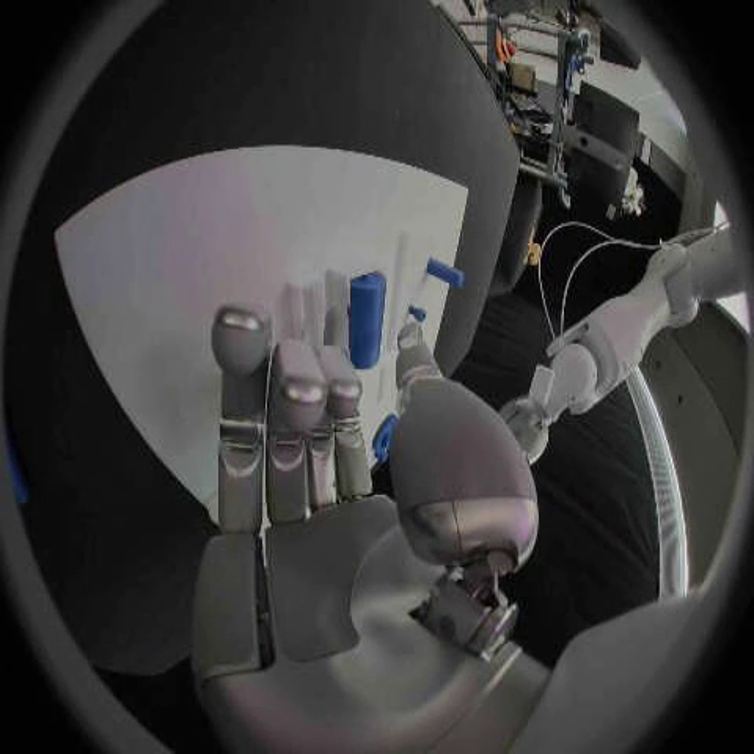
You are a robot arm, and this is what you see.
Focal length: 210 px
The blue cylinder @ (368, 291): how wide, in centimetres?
approx. 2.4 cm
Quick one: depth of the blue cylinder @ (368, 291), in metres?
approx. 0.133 m
